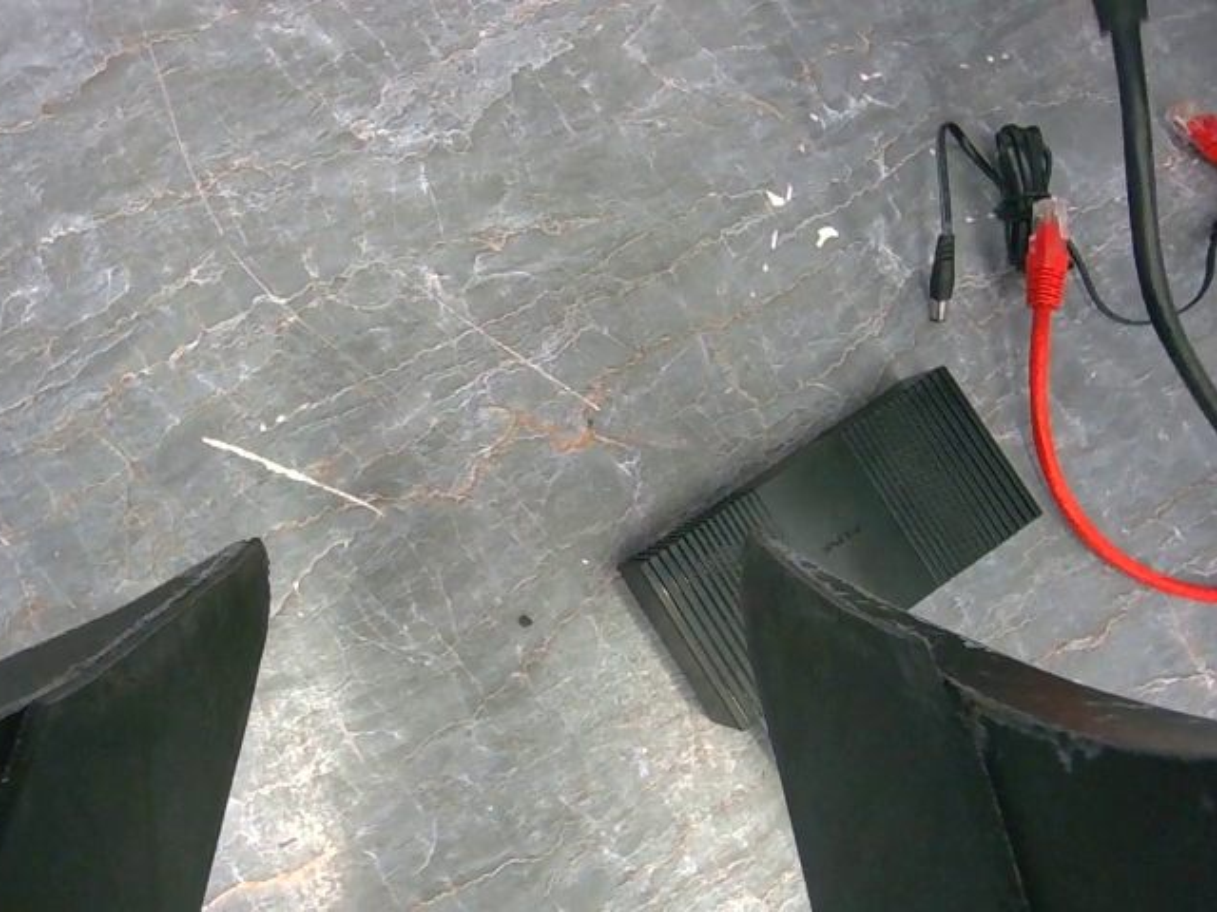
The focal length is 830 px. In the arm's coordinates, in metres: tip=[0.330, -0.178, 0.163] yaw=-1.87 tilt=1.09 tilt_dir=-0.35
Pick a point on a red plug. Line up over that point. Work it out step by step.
Red plug: pixel (1050, 236)
Going straight down, the gripper lands at: (471, 596)
Error right in the image ~ 0.224 m
Error up in the image ~ 0.137 m
Image right, in the arm's axes = (cos(yaw), sin(yaw)) = (cos(-1.87), sin(-1.87)) = (-0.295, -0.956)
Image up, in the arm's axes = (-sin(yaw), cos(yaw)) = (0.956, -0.295)
Move = error right * image right + error up * image up = 0.224 * (-0.295, -0.956) + 0.137 * (0.956, -0.295) = (0.065, -0.255) m
Goal = tip + move = (0.330, -0.178) + (0.065, -0.255) = (0.395, -0.433) m
Length of the move = sqrt(0.065**2 + (-0.255)**2) = 0.263 m
Lined up to begin with (within 0.02 m)? 0.263 >= 0.02, so no
